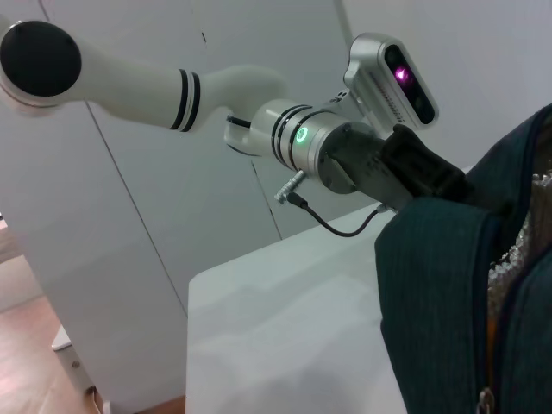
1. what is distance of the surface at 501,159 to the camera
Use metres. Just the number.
0.270
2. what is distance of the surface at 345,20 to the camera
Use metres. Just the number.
1.430
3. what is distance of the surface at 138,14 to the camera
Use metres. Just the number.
1.411
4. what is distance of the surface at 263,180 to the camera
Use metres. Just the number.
1.574
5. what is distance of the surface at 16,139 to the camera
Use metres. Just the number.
1.500
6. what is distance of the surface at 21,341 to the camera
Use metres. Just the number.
2.617
